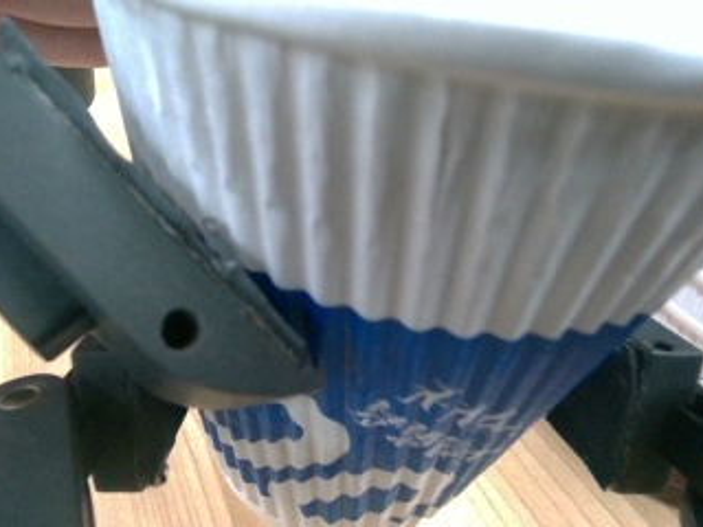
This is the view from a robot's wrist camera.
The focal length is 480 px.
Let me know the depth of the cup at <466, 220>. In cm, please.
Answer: ~4.3 cm
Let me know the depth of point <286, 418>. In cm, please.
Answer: ~6.3 cm
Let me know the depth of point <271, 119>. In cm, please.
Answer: ~3.9 cm
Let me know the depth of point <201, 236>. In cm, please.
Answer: ~4.9 cm
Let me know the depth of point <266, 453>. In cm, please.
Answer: ~7.0 cm
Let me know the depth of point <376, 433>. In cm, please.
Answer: ~6.3 cm
